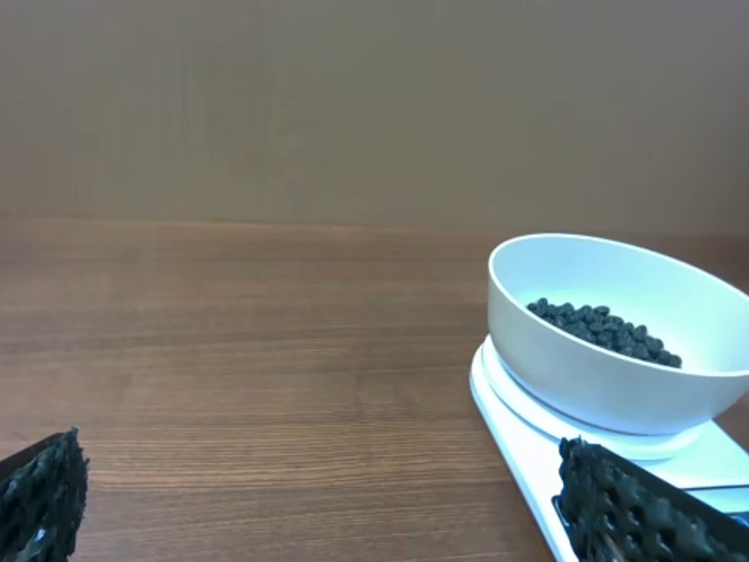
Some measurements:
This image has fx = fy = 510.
Question: What's the fingertip-to-target distance if the target is the bowl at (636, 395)? Give it in cm. Round it.
Answer: The fingertips are 23 centimeters from the bowl.

Question: Are the gripper fingertips closer than 60 centimeters to the scale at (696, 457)?
Answer: yes

